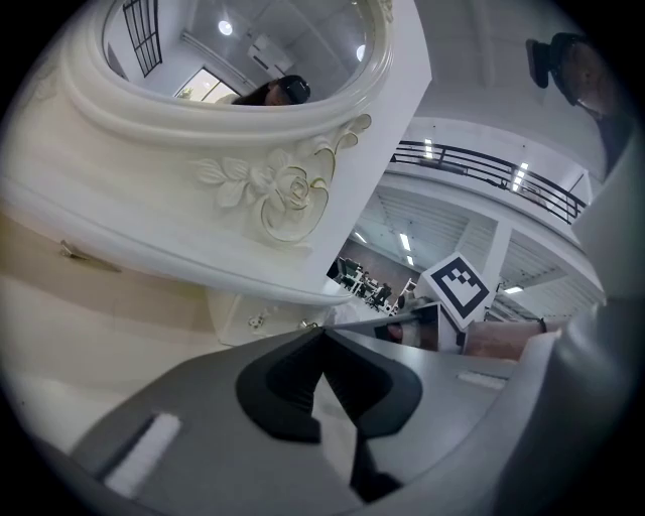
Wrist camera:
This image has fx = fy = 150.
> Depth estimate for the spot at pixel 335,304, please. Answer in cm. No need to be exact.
19
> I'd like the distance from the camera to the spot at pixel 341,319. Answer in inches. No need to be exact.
10
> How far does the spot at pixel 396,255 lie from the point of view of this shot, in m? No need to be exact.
4.89
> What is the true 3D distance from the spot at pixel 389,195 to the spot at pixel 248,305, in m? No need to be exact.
3.35
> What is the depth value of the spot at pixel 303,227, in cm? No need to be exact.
27
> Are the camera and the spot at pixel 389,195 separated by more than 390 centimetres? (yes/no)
no
